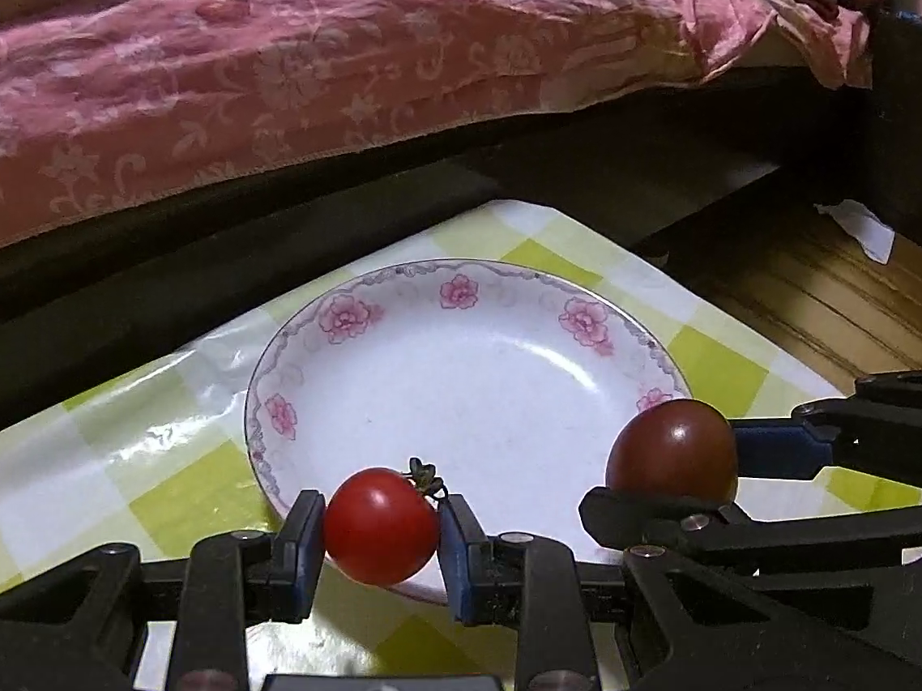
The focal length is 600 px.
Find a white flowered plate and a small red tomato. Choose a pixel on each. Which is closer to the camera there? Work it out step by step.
White flowered plate: at (483, 387), depth: about 27.2 cm
Small red tomato: at (382, 525), depth: about 13.4 cm
Compare the depths: 13.4 < 27.2
Answer: small red tomato
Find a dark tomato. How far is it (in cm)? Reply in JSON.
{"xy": [673, 450], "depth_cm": 15.0}
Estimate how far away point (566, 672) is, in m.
0.063
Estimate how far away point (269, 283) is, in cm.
32.0
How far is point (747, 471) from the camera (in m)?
0.154
